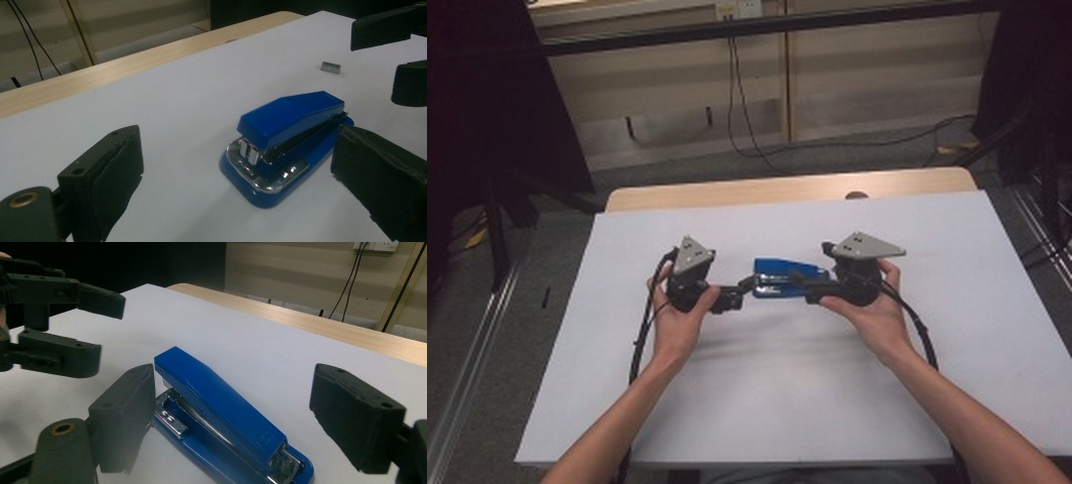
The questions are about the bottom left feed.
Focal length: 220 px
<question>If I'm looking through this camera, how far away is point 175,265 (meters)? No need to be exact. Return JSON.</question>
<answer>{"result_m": 0.94}</answer>
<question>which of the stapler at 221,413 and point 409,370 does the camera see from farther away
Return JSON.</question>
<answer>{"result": "point 409,370"}</answer>
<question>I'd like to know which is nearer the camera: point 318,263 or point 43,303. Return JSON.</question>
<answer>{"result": "point 43,303"}</answer>
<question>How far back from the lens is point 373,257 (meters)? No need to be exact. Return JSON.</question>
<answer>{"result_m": 1.05}</answer>
